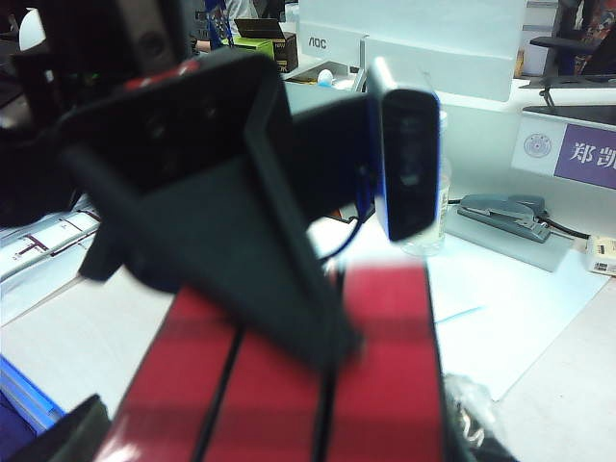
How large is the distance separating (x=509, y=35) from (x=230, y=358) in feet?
2.544

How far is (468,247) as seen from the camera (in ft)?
2.128

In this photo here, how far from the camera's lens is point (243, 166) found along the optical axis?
0.408ft

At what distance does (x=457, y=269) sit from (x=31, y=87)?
540 mm

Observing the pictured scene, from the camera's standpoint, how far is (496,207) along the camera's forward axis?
67.2 centimetres

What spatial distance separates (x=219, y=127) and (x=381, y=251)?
542 mm

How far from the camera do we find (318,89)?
0.803 meters

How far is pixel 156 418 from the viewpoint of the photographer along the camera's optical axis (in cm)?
7.2

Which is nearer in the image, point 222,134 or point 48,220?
point 222,134

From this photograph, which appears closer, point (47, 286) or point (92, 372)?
point (92, 372)

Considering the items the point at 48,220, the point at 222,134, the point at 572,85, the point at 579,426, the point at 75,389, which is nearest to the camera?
the point at 222,134

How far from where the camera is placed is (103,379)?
49.8cm

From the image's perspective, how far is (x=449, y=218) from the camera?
2.338 feet

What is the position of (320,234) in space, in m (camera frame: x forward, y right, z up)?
(0.702, 0.012, -0.008)

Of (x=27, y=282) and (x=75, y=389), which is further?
(x=27, y=282)

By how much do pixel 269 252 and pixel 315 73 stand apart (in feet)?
4.145

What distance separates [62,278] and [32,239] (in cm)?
11.2

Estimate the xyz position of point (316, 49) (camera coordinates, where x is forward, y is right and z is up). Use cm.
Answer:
(103.8, 0.6, 42.6)

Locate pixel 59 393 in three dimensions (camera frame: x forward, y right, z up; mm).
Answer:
(486, -281, -181)

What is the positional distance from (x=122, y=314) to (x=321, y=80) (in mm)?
813

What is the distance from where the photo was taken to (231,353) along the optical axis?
8.7 centimetres

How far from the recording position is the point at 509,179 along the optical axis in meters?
0.679

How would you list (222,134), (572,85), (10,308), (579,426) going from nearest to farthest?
(222,134) → (579,426) → (10,308) → (572,85)
